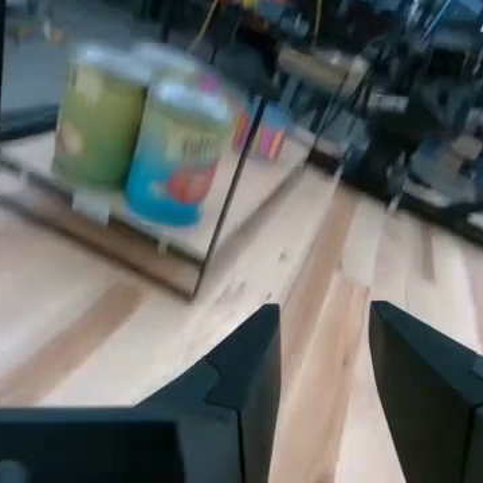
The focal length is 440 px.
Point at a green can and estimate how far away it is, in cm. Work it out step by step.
Pixel: (109, 75)
Opposite edges: (84, 184), (116, 49)
Size in pixels = sqrt((116 - 84)**2 + (184 - 49)**2) = 139 px
Physical size ~ 10.8 cm
Distance = focal length * physical size / size in pixels = 440 * 10.8 / 139 = 34.2 cm
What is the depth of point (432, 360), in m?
0.07
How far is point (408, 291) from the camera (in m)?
0.52
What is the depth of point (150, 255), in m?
0.36
